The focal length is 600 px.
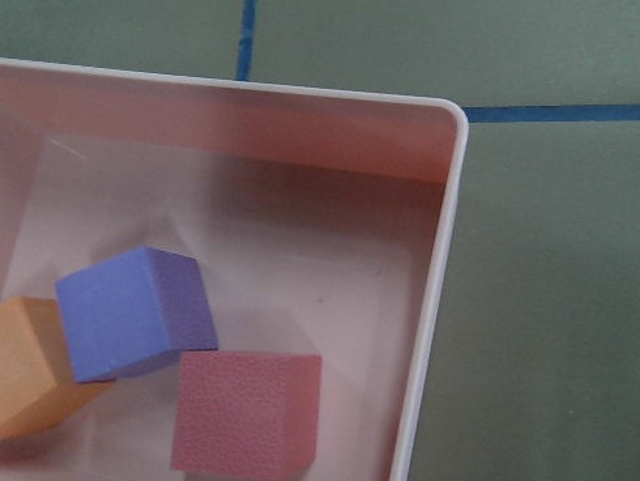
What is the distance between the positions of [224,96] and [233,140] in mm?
61

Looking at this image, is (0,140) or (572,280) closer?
(572,280)

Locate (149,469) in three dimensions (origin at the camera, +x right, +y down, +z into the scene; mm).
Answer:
(-104, 141, 373)

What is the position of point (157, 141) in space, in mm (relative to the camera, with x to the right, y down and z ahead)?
(-108, -66, 411)

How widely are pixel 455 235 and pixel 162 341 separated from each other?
0.575 ft

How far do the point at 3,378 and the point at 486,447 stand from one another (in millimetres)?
270

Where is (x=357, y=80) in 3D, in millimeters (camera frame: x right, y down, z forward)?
(24, -103, 390)

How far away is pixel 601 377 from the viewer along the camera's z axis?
31.9cm

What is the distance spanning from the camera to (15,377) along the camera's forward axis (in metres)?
0.340

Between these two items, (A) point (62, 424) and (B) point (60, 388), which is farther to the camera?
(A) point (62, 424)

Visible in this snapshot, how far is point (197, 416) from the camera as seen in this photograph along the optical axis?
0.303m

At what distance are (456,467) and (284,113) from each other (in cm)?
21.6

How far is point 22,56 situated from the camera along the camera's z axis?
0.469 m

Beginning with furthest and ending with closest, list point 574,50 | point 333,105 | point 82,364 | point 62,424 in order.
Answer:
point 62,424 > point 574,50 > point 82,364 > point 333,105

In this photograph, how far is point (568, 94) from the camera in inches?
13.84

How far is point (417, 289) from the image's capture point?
350 millimetres

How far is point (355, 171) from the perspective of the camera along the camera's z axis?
37.4 cm

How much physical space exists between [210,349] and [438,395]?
13.6cm

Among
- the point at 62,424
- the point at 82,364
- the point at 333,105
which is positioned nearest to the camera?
the point at 333,105

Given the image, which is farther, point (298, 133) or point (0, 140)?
point (0, 140)

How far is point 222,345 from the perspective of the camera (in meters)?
0.373

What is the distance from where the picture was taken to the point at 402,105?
276 millimetres

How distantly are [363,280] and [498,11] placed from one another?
0.617 ft
